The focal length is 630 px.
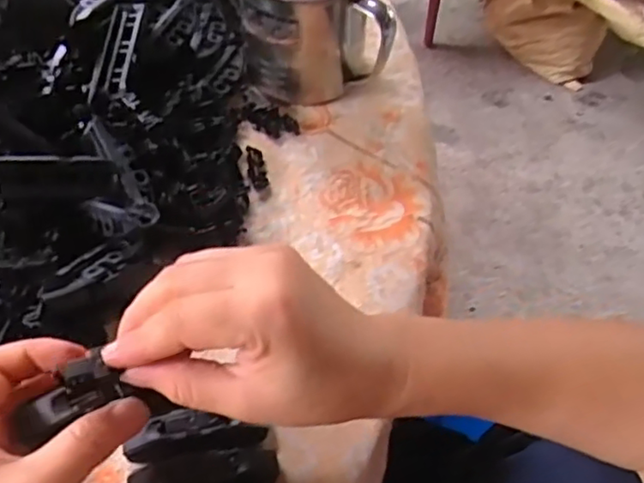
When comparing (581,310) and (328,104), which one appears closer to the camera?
(328,104)

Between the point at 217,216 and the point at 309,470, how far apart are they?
0.519 feet

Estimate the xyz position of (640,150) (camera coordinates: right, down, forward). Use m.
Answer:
(0.578, -0.164, 1.144)

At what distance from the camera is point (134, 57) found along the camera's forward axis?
409 millimetres

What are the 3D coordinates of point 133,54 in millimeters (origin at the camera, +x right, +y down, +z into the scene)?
(-120, -118, 409)

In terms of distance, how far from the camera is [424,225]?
15.79 inches

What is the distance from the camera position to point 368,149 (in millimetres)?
436

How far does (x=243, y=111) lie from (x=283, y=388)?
0.252 metres

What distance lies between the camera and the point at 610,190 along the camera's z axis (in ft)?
3.760

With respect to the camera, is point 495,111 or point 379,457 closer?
point 379,457

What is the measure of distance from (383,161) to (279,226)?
0.088 metres

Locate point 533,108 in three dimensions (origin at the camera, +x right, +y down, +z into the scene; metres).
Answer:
(0.422, -0.263, 1.261)

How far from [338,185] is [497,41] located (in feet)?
3.341

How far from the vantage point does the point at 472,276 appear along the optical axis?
1.174 m

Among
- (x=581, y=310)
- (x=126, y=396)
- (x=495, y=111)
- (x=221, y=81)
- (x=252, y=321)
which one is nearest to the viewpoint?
(x=252, y=321)

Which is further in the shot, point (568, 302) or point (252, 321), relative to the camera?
point (568, 302)

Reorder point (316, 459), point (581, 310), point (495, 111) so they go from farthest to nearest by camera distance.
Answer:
1. point (495, 111)
2. point (581, 310)
3. point (316, 459)

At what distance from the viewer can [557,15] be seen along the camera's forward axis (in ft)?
3.870

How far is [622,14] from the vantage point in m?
1.080

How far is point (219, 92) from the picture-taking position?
0.446m

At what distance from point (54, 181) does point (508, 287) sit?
94.8 centimetres

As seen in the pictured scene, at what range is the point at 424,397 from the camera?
27.7 centimetres

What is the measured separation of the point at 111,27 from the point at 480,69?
104.6 centimetres
